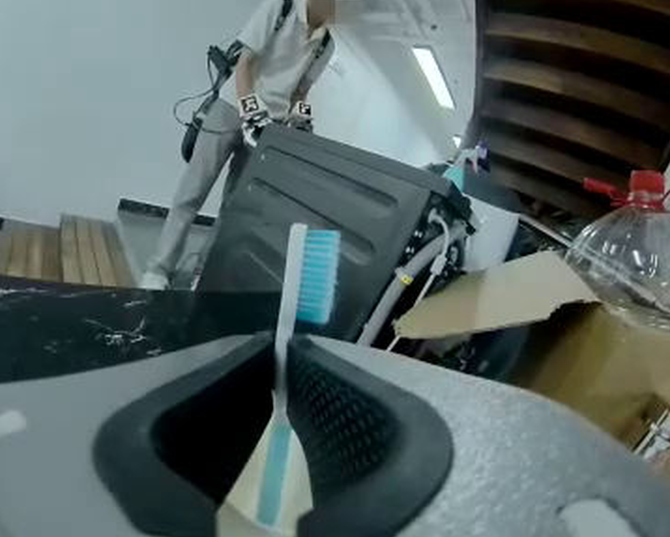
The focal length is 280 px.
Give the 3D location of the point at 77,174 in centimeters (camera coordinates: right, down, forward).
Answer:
(-150.4, -47.6, 118.2)

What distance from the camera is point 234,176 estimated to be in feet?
3.68

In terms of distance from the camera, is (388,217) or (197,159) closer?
(388,217)

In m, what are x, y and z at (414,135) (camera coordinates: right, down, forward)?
(1.059, -1.624, 3.321)

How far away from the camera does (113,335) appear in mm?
209

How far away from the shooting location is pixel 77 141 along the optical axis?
3.551 feet

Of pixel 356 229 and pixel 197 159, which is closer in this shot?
pixel 356 229

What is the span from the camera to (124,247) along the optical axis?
132.0cm

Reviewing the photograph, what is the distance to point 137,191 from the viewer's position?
1.51 metres

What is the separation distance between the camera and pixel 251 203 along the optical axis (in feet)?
2.27

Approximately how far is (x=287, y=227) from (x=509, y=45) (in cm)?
161.0

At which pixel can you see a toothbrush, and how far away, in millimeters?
[285,440], 124 millimeters

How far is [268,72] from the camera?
35.23 inches

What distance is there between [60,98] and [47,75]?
0.15 metres

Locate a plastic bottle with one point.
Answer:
(629, 244)

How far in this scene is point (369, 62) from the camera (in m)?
2.26

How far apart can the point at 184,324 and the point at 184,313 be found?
0.02m

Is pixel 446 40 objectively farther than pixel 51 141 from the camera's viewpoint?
Yes

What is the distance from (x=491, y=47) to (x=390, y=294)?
5.449 ft
